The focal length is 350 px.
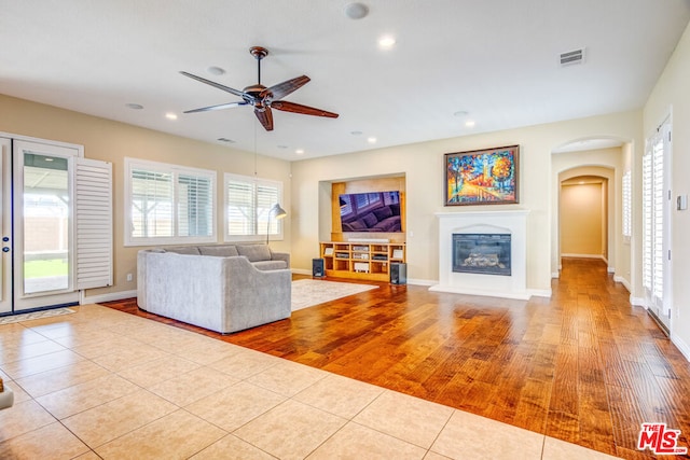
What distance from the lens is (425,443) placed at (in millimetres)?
1925

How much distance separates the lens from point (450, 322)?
438 centimetres

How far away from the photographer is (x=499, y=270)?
249 inches

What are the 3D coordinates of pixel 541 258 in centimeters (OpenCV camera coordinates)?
(349, 50, 617)

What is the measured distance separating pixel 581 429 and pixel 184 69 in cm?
484

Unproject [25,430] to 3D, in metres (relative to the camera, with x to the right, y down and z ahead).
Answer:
(-1.91, 1.20, 2.07)

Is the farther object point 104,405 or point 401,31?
point 401,31

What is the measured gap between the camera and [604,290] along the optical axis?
21.8 feet

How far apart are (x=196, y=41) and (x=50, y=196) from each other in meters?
3.69

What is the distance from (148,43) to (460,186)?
553cm

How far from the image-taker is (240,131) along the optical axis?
6570 millimetres

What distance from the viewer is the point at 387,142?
746cm

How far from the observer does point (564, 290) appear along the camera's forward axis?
21.7 ft

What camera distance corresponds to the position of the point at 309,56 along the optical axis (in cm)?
371

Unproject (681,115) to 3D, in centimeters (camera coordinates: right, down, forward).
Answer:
(326, -111, 337)

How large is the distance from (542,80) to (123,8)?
4.50m

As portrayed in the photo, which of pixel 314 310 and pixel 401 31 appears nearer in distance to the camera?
pixel 401 31

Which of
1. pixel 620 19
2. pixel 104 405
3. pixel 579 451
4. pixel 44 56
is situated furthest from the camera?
pixel 44 56

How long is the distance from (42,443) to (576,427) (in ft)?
10.1

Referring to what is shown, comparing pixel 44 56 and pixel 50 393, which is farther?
pixel 44 56

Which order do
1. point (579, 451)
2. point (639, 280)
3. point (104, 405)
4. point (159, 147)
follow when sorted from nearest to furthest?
point (579, 451) → point (104, 405) → point (639, 280) → point (159, 147)

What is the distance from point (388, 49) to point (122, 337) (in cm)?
420

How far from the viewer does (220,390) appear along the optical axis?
8.43 ft
